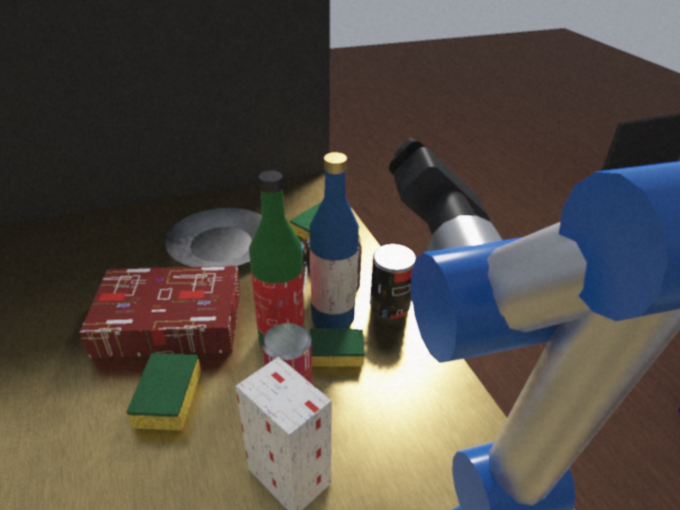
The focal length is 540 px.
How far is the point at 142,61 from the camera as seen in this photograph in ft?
3.44

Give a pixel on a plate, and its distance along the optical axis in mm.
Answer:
[213, 238], 1100 mm

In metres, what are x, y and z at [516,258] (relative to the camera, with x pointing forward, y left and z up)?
(0.335, -0.111, -0.002)

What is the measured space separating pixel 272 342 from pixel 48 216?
723 mm

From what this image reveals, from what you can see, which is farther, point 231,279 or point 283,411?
point 231,279

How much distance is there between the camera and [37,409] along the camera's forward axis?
764mm

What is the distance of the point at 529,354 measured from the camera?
82.75 inches

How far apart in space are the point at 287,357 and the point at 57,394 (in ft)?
1.19

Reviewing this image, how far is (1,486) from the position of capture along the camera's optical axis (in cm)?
67.2

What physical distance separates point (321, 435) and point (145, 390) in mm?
291

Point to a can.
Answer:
(391,281)

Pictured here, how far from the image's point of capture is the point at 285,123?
48.40 inches

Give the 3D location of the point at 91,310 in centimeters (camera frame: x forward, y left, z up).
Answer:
(84.7, 39.0, -8.7)

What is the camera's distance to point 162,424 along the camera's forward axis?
2.398 feet

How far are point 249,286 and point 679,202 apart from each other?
2.657ft

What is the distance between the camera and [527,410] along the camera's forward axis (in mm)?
404

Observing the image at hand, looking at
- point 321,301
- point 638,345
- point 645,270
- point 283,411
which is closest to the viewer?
point 645,270

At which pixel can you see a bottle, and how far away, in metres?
(333, 252), 0.797 metres

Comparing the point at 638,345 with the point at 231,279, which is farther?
the point at 231,279

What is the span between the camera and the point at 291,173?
1.31m
